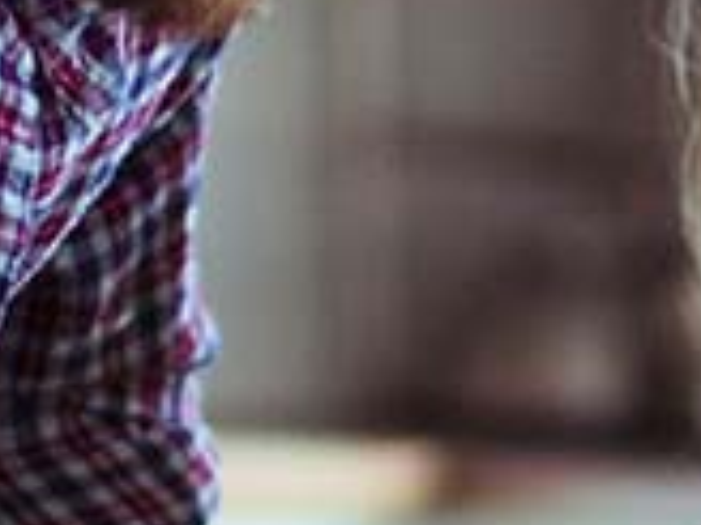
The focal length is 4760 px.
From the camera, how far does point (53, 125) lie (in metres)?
1.26

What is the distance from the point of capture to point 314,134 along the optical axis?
364cm

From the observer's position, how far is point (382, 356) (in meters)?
3.72

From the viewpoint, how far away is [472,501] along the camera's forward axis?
12.0 feet

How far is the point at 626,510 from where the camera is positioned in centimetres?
364

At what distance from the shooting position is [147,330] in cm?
137

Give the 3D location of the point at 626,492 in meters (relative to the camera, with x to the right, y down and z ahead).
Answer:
(0.21, 0.18, 3.67)

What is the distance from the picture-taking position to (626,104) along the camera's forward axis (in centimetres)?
364

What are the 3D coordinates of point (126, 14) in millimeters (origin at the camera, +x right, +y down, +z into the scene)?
(-55, -61, 1176)

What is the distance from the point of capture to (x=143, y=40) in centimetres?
127

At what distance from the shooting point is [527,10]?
3602mm
